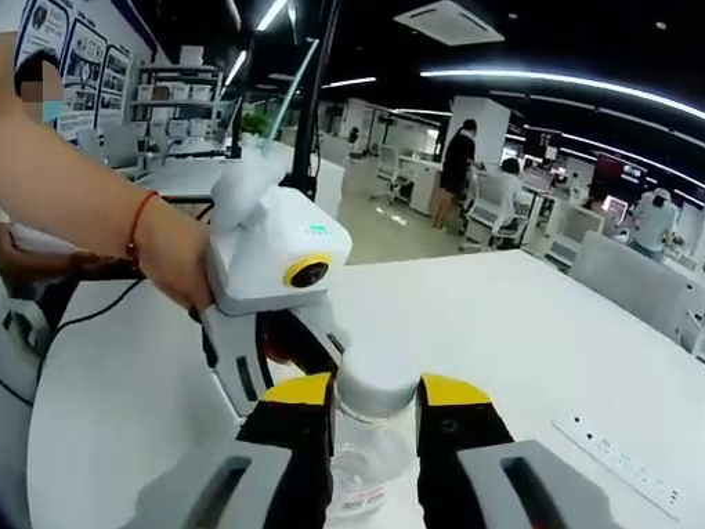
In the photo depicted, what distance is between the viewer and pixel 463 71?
12.086ft

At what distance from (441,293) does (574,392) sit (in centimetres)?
30.8

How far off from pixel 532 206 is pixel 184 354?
375.4 centimetres

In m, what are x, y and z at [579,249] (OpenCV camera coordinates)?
(0.788, -0.039, 0.790)

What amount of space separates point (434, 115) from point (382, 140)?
1.13 m

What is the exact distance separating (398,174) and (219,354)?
4.63 meters

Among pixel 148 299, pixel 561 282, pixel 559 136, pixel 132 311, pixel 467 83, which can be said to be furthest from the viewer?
pixel 467 83

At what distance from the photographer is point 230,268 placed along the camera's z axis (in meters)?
0.14

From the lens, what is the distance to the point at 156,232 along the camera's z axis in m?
0.18

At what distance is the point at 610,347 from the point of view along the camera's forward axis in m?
0.40

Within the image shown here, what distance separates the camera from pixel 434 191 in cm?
389.5

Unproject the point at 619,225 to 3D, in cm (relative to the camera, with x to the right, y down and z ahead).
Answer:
(272.2, -34.0, 202.1)

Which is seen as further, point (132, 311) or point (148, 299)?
point (148, 299)

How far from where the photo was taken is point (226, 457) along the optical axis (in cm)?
5.4

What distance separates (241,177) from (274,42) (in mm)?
5117

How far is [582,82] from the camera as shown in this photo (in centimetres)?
247.0

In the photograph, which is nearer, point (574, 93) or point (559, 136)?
point (559, 136)

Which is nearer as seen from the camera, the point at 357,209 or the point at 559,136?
the point at 559,136

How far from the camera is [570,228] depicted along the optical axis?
6.488 feet

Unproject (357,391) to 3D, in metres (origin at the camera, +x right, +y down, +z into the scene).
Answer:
(0.001, 0.048, 0.102)

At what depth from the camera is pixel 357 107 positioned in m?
4.71

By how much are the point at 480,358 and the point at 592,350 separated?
0.27 metres

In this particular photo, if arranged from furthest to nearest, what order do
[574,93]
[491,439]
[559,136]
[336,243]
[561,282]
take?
[574,93] → [559,136] → [561,282] → [336,243] → [491,439]
